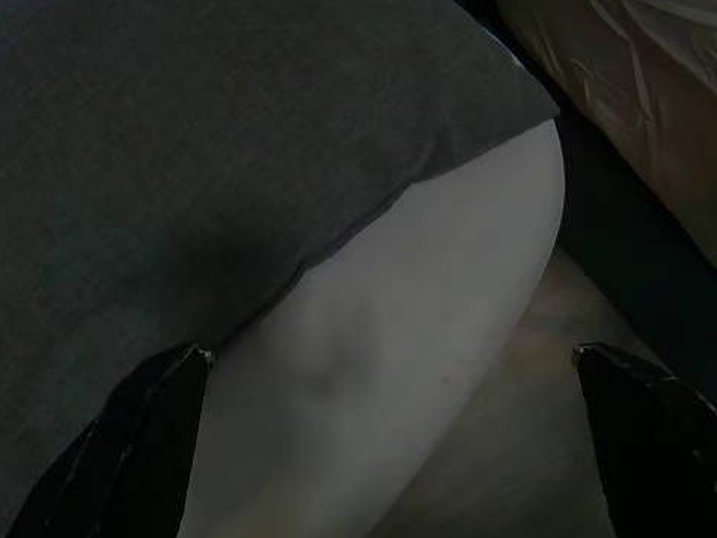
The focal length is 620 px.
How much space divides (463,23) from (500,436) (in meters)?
0.576

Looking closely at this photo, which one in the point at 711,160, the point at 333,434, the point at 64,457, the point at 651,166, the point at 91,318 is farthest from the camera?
the point at 651,166

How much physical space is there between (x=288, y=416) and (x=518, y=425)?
0.508 metres

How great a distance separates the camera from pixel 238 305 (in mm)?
320

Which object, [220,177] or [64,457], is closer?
[64,457]

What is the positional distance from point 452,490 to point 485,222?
0.493m

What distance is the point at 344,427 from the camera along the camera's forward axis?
1.192 ft

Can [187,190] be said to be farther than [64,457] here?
Yes

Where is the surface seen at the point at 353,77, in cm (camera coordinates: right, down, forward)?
(-0.3, -9.8, 31.5)

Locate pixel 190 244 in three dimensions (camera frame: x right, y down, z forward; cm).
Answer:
(-8.2, -1.2, 29.2)

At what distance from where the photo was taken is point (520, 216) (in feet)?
1.293

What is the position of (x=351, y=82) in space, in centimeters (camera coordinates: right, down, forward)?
(-0.4, -9.6, 31.5)

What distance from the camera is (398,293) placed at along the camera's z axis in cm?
38.2

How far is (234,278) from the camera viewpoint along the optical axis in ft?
1.019

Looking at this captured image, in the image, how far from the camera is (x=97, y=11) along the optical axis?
304 mm

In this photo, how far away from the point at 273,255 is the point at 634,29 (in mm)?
384

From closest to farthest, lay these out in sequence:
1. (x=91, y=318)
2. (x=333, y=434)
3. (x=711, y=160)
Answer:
1. (x=91, y=318)
2. (x=333, y=434)
3. (x=711, y=160)

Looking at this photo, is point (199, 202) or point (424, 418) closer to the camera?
point (199, 202)

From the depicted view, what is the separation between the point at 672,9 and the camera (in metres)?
0.475

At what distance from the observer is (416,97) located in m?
0.329

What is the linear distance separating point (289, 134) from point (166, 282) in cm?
9.5

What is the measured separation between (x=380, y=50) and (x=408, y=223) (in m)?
0.111

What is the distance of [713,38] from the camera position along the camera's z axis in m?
0.458
